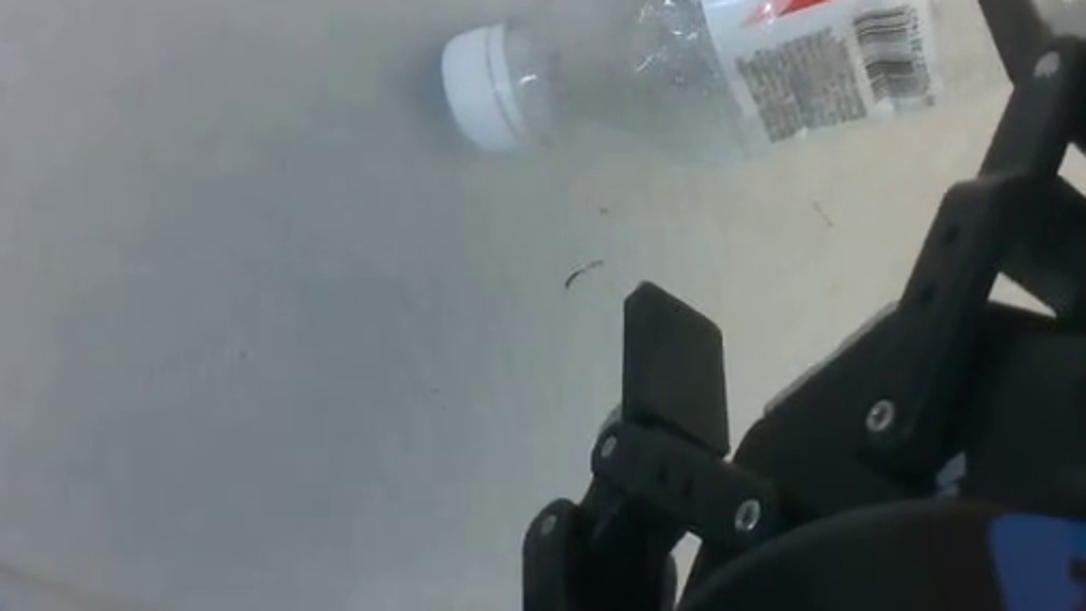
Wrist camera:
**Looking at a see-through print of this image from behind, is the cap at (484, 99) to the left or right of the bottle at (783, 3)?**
right

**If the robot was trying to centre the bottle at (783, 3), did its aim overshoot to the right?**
no

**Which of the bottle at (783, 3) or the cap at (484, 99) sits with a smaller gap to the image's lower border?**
the cap

